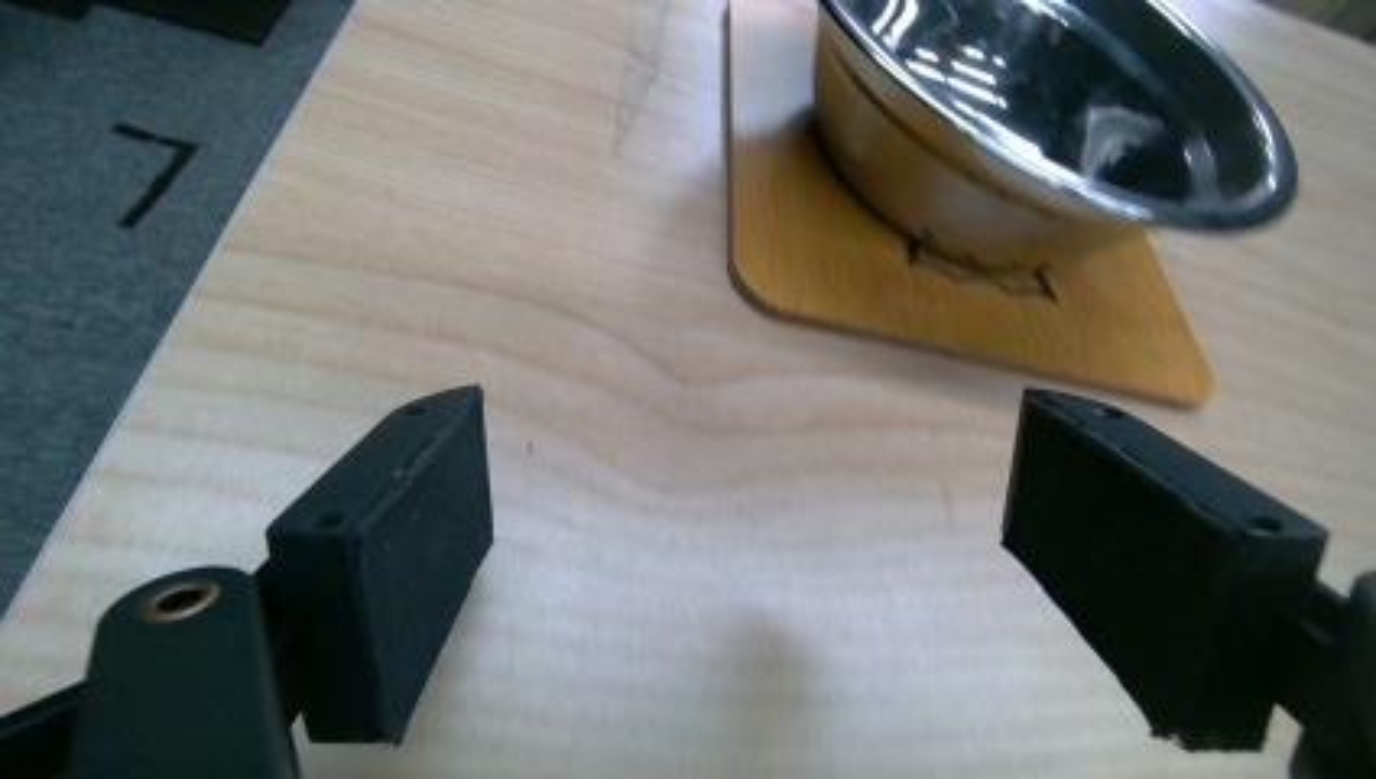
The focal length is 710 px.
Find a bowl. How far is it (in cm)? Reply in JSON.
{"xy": [1043, 124], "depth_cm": 21.4}
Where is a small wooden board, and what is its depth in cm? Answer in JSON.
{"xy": [1082, 319], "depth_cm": 19.1}
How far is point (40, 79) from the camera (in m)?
0.960
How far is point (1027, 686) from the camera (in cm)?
13.3
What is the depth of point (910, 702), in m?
0.125
